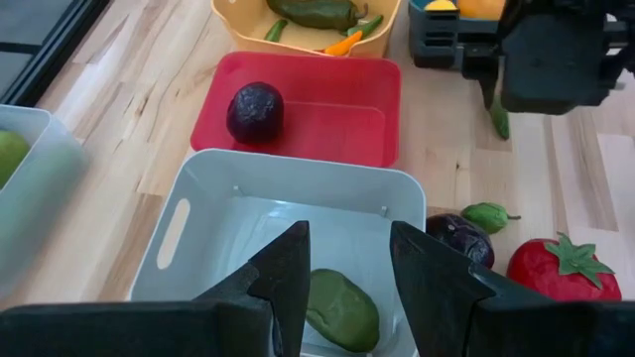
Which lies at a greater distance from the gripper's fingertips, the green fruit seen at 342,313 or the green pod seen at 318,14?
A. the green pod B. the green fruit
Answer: A
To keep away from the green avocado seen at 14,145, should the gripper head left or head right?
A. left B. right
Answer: B
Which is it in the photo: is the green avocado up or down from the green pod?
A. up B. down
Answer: B
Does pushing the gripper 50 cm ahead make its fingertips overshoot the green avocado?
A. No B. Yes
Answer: B
